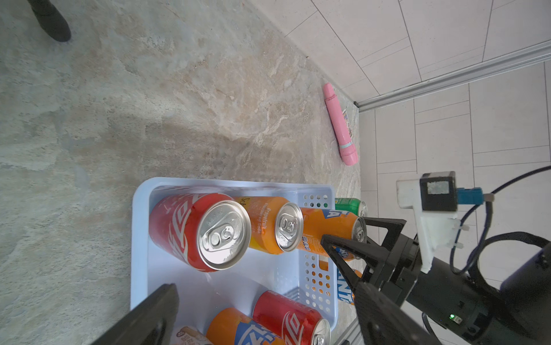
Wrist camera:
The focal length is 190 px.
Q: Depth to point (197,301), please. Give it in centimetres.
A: 25.3
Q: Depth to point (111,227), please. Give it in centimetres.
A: 19.6
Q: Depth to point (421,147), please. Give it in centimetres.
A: 64.7
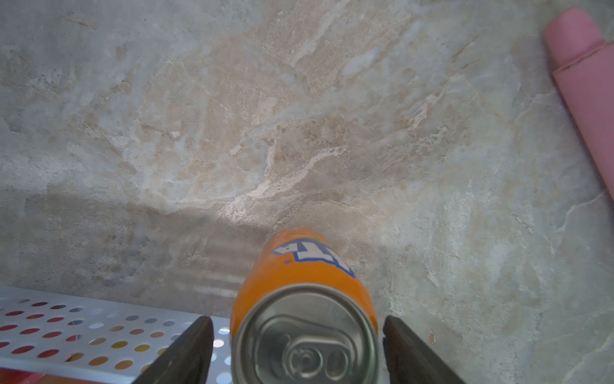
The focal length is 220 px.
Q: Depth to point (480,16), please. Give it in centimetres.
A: 18.8
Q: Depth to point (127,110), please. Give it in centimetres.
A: 19.1
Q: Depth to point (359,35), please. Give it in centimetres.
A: 19.0
